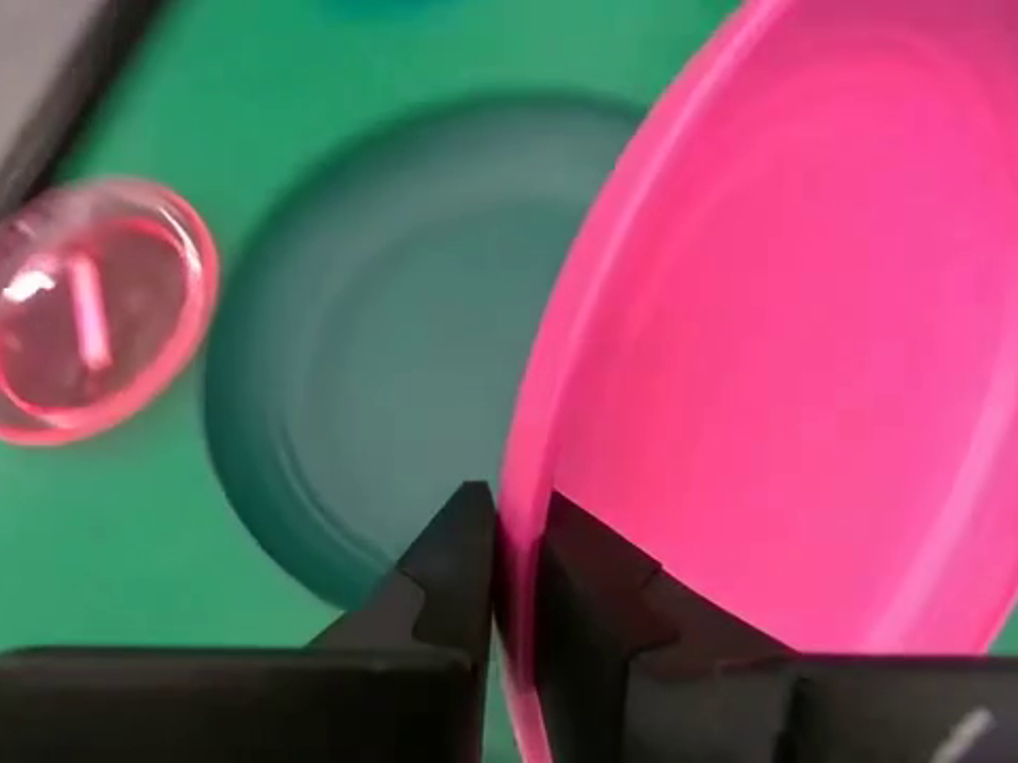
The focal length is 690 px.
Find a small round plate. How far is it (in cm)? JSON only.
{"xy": [73, 325], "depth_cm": 37.7}
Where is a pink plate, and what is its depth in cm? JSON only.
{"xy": [813, 393], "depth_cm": 14.2}
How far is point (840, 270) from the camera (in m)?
0.135
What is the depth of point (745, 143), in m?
0.112
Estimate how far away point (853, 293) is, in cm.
13.9
